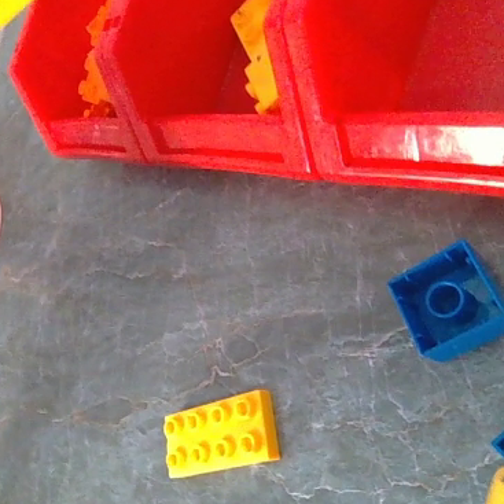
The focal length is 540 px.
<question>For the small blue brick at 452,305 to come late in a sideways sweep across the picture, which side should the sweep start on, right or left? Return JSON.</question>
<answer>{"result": "left"}</answer>
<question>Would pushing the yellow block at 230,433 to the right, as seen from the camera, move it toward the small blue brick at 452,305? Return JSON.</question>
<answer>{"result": "yes"}</answer>
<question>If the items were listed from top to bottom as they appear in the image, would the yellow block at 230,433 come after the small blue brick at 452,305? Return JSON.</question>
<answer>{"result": "yes"}</answer>
